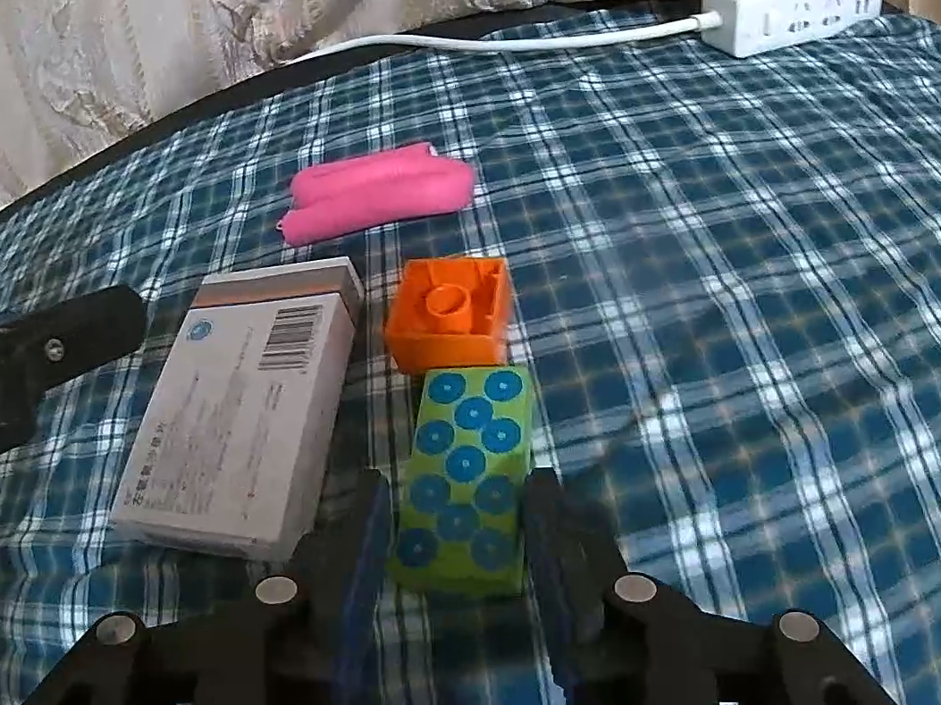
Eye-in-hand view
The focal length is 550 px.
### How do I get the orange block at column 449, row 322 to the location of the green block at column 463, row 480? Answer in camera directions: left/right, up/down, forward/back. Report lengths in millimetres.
4 to the right / 39 down / 21 back

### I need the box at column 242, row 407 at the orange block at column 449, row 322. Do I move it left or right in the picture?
right

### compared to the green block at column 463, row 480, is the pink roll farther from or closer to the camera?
farther

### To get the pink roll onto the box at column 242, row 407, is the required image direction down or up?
down

